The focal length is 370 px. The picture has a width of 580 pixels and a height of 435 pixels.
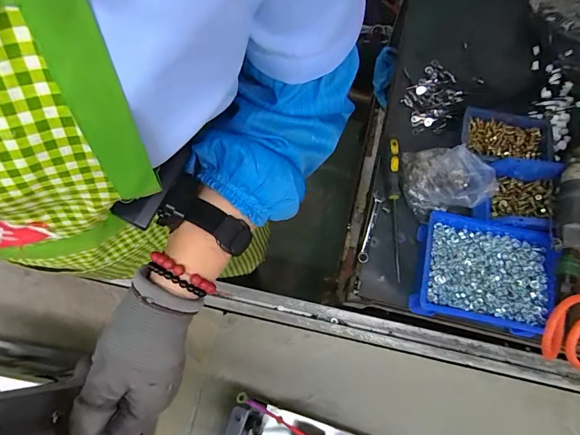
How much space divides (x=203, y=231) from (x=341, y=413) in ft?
1.264

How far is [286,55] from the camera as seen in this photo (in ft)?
0.828

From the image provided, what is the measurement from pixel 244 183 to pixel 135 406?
0.184m

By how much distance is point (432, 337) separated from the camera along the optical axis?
547 mm

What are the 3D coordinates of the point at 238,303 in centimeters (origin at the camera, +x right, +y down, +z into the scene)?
(-8.1, 13.6, 56.9)

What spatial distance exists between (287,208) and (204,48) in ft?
0.494

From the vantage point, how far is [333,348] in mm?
545

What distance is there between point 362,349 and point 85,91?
0.501 metres

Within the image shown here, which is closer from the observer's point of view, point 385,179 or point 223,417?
point 223,417

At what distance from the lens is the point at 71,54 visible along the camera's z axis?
15.0cm

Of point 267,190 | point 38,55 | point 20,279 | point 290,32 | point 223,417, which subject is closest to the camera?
point 38,55

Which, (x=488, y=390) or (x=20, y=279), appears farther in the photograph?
(x=20, y=279)

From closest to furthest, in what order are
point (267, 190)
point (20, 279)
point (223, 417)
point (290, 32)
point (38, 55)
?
point (38, 55), point (290, 32), point (267, 190), point (223, 417), point (20, 279)

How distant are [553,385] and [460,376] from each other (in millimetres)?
138

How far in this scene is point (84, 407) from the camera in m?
0.251

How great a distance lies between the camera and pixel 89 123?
16.9 centimetres

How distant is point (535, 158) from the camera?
587 millimetres

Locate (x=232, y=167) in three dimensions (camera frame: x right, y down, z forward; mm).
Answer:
(-43, -37, 281)

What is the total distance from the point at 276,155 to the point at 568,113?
0.601m

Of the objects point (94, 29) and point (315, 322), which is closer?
point (94, 29)

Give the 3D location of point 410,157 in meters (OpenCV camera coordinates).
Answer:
(0.198, -0.096, 0.606)

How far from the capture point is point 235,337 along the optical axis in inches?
21.63

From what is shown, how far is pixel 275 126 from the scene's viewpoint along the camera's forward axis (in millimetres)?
288
